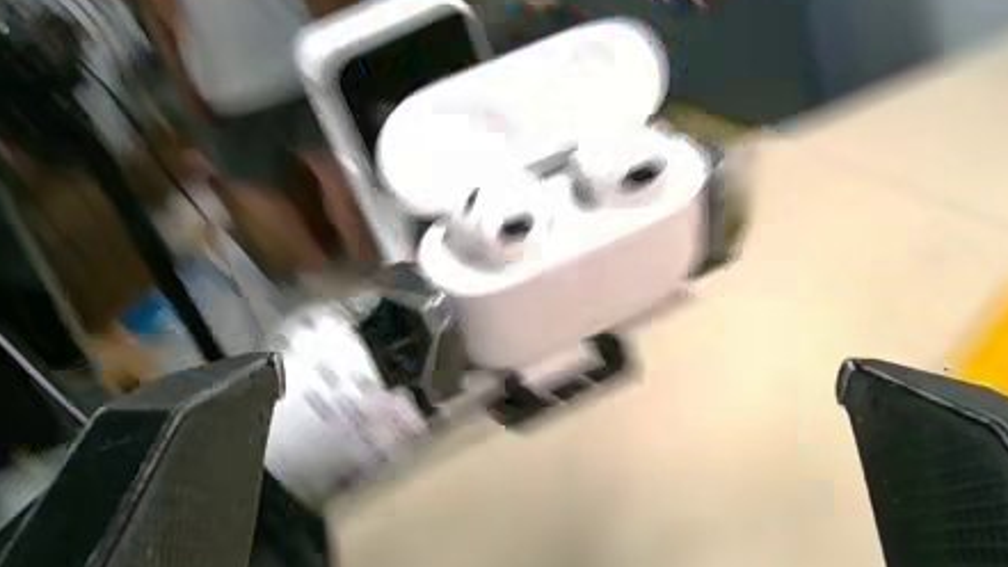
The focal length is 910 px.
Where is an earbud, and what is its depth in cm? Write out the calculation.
Location: (501, 218)
Edges: (469, 197), (535, 242)
Apparent span = sqrt((535 - 469)^2 + (242 - 197)^2) = 80 px
Actual span: about 1.8 cm
Depth = focal length * actual span / apparent span = 910 * 1.8 / 80 = 20.5 cm
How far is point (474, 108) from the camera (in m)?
0.222
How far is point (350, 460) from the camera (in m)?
0.309
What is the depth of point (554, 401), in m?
0.250
